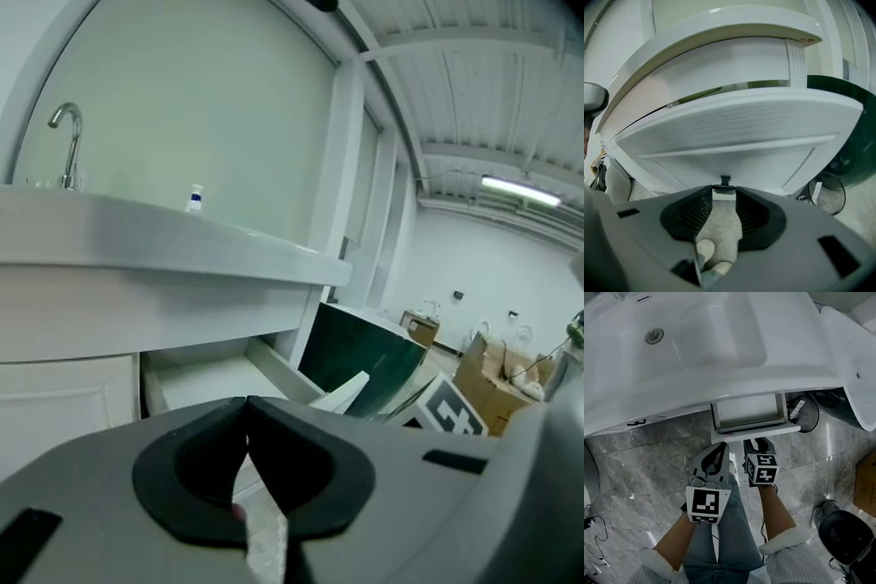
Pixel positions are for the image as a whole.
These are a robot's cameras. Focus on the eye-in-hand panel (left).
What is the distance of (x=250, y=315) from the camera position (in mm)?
259

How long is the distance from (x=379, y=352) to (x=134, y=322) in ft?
1.865

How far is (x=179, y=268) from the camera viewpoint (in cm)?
13.3

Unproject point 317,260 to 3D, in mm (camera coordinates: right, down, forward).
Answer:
(34, -43, 274)

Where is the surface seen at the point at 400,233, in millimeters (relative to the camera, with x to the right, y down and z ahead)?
(1507, -797, 2677)

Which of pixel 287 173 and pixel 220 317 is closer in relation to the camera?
pixel 220 317

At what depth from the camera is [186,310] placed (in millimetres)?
180

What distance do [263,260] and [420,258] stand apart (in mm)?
4044

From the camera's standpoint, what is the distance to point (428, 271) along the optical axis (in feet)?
11.063

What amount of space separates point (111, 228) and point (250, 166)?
37.81 inches

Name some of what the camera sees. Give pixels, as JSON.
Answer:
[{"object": "open drawer", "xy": [210, 372]}]

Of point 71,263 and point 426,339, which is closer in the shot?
point 71,263

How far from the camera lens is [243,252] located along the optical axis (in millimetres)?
176

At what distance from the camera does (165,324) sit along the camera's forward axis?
0.537ft

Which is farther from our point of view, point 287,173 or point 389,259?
point 389,259

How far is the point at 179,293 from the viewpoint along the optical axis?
0.555 ft

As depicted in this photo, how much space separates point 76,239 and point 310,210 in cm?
135.4

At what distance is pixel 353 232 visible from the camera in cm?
194.7
